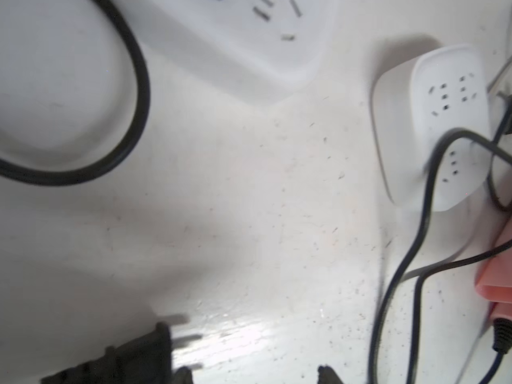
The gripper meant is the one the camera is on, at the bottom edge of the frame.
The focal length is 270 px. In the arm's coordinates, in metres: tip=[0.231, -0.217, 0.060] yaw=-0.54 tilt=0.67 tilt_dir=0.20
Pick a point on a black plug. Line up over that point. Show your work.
Black plug: at (132, 369)
Where the gripper would land: (204, 329)
Error right in the image ~ -0.035 m
Error up in the image ~ -0.004 m
Image right, in the arm's axes = (cos(yaw), sin(yaw)) = (cos(-0.54), sin(-0.54)) = (0.858, -0.514)
Image up, in the arm's axes = (-sin(yaw), cos(yaw)) = (0.514, 0.858)
Move = error right * image right + error up * image up = -0.035 * (0.858, -0.514) + (-0.004) * (0.514, 0.858) = (-0.032, 0.015) m
Target = tip + move = (0.231, -0.217) + (-0.032, 0.015) = (0.199, -0.202) m
Distance to move = sqrt((-0.032)**2 + 0.015**2) = 0.035 m
Lined up before the move (within 0.02 m)? 0.035 >= 0.02, so no
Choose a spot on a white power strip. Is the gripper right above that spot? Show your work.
White power strip: at (430, 98)
Where the gripper would land: (204, 329)
Error right in the image ~ 0.134 m
Error up in the image ~ 0.121 m
Image right, in the arm's axes = (cos(yaw), sin(yaw)) = (cos(-0.54), sin(-0.54)) = (0.858, -0.514)
Image up, in the arm's axes = (-sin(yaw), cos(yaw)) = (0.514, 0.858)
Move = error right * image right + error up * image up = 0.134 * (0.858, -0.514) + 0.121 * (0.514, 0.858) = (0.177, 0.035) m
Target = tip + move = (0.231, -0.217) + (0.177, 0.035) = (0.408, -0.182) m
Distance to move = sqrt(0.177**2 + 0.035**2) = 0.180 m
Lined up (within 0.02 m)? 0.180 >= 0.02, so no
